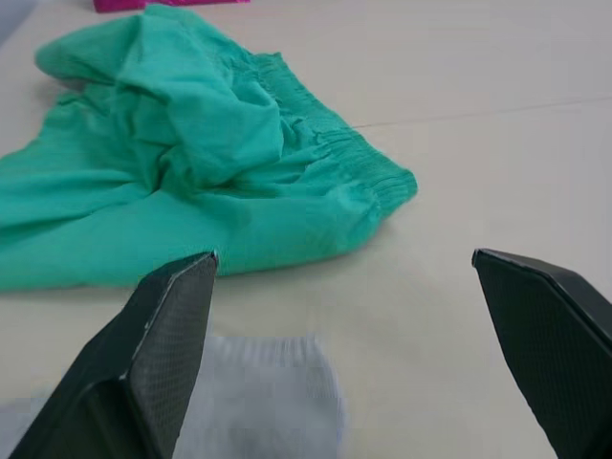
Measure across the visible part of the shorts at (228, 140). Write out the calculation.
Real size ≈ 25.6 cm
Edges: (15, 151), (359, 134)
Size in pixels = √((359 - 15)² + (151 - 134)²) = 344 px
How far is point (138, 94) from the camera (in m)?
0.25
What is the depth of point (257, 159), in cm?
23.6
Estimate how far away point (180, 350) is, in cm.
7.3
